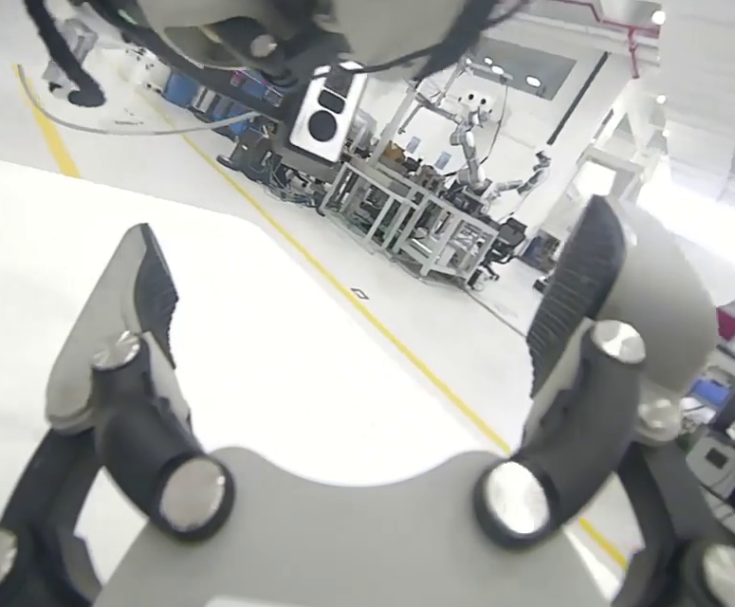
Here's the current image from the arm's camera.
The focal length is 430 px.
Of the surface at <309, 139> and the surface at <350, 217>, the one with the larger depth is the surface at <350, 217>.
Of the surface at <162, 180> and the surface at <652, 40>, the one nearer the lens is the surface at <162, 180>.
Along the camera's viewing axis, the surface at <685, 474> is 0.08 m out.
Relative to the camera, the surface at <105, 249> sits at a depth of 0.51 m.
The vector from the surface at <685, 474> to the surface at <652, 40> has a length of 7.55 m.
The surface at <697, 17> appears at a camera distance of 4.34 m.
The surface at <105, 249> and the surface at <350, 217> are 3.89 m apart.
